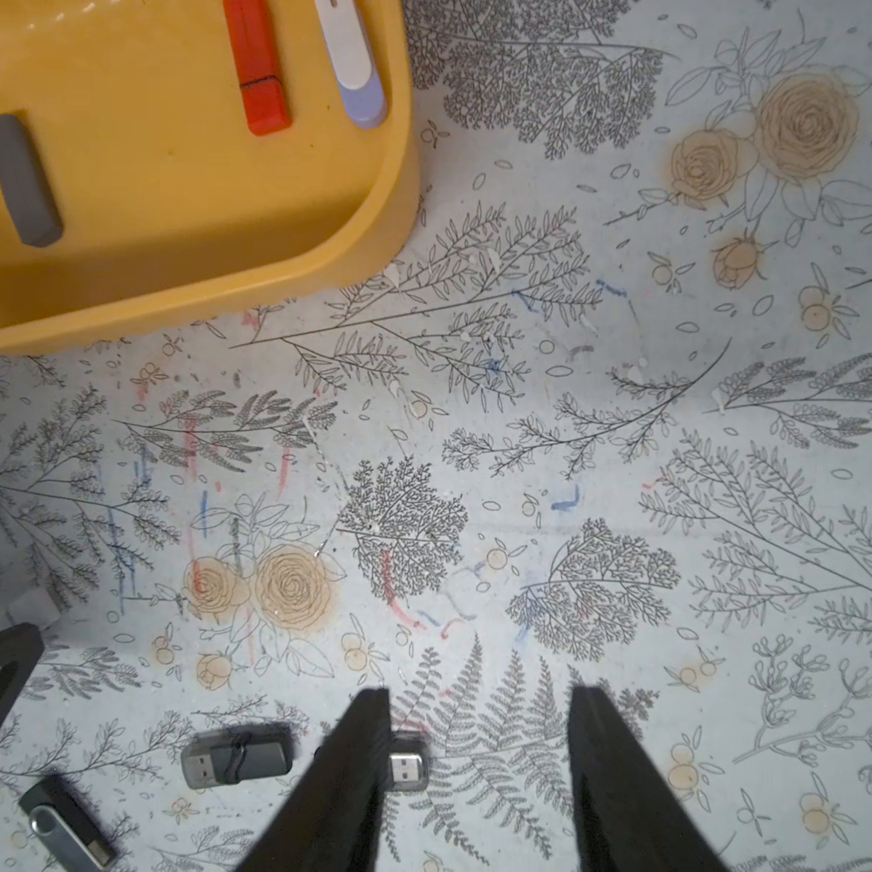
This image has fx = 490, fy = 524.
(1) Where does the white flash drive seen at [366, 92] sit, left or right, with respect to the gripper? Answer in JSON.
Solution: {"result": "left"}
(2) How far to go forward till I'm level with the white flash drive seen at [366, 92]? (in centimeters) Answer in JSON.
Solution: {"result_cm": 17.9}
